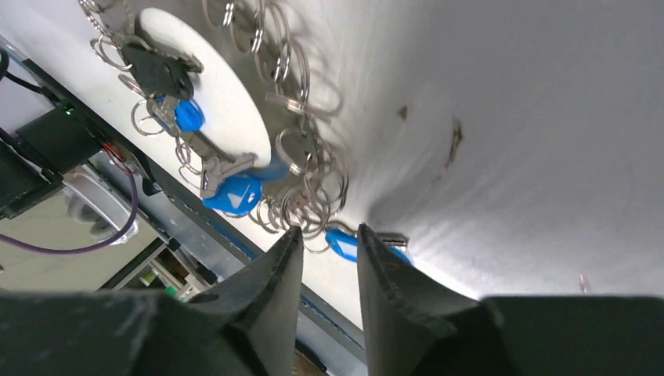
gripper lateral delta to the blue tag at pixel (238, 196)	1.9 in left
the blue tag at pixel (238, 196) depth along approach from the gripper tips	1.2 in
